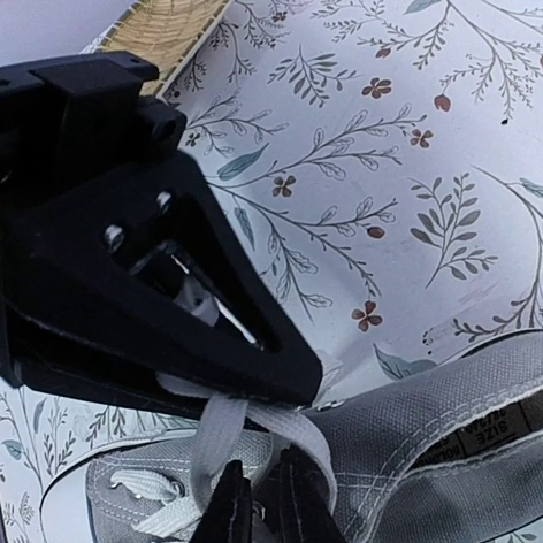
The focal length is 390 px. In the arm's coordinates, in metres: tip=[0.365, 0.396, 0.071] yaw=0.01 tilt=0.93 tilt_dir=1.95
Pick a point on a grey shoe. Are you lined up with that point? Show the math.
Grey shoe: at (453, 454)
Where the gripper would land if it went straight down: (332, 456)
Error right in the picture ~ 0.049 m
Error up in the picture ~ -0.002 m
Picture right, in the arm's axes = (cos(yaw), sin(yaw)) = (cos(0.01), sin(0.01)) = (1.000, 0.010)
Picture up, in the arm's axes = (-sin(yaw), cos(yaw)) = (-0.010, 1.000)
Move = error right * picture right + error up * picture up = 0.049 * (1.000, 0.010) + (-0.002) * (-0.010, 1.000) = (0.049, -0.002) m
Target = tip + move = (0.365, 0.396) + (0.049, -0.002) = (0.414, 0.394) m
Distance to move = sqrt(0.049**2 + (-0.002)**2) = 0.049 m
Lined up (within 0.02 m)? 0.049 >= 0.02, so no
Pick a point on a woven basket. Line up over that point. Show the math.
Woven basket: at (163, 31)
Where the gripper would land if it went straight down: (332, 456)
Error right in the picture ~ -0.121 m
Error up in the picture ~ 0.356 m
Picture right, in the arm's axes = (cos(yaw), sin(yaw)) = (cos(0.01), sin(0.01)) = (1.000, 0.010)
Picture up, in the arm's axes = (-sin(yaw), cos(yaw)) = (-0.010, 1.000)
Move = error right * picture right + error up * picture up = -0.121 * (1.000, 0.010) + 0.356 * (-0.010, 1.000) = (-0.125, 0.355) m
Target = tip + move = (0.365, 0.396) + (-0.125, 0.355) = (0.240, 0.751) m
Distance to move = sqrt((-0.125)**2 + 0.355**2) = 0.376 m
Lined up before moving (within 0.02 m)? 0.376 >= 0.02, so no
